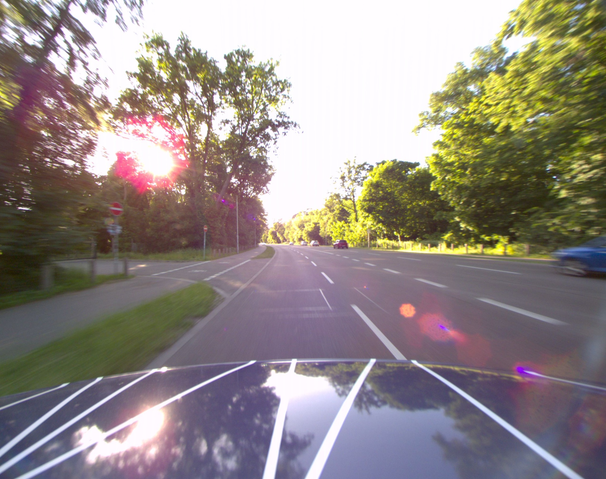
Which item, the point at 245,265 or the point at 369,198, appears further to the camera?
the point at 369,198

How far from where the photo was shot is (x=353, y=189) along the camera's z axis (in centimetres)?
4898

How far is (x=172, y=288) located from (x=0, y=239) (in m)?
4.50

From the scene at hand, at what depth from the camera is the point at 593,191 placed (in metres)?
14.4

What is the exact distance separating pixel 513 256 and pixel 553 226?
3.03 metres

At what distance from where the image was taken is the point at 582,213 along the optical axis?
13207 millimetres

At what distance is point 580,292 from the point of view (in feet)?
20.8

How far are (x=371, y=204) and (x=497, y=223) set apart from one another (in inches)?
588

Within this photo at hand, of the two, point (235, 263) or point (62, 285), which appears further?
point (235, 263)

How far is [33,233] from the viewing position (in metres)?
6.34

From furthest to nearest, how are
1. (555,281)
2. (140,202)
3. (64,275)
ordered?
(140,202) → (64,275) → (555,281)

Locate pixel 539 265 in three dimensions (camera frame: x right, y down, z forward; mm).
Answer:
(11273, 1249, 11542)

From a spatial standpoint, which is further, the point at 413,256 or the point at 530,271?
the point at 413,256

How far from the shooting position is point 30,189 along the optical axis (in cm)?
608

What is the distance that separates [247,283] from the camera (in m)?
9.60

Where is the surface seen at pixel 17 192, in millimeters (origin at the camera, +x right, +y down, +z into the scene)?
(-8828, -1448, 6863)

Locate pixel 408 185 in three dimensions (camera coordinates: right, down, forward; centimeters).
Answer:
(1453, -745, 3299)

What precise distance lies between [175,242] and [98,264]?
8438mm

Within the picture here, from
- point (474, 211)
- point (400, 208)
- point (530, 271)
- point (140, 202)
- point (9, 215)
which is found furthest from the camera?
point (140, 202)

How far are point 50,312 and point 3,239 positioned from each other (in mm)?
2644

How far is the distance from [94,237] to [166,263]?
13.2 m

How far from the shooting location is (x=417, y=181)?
35529 millimetres

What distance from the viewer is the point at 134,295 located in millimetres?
7187
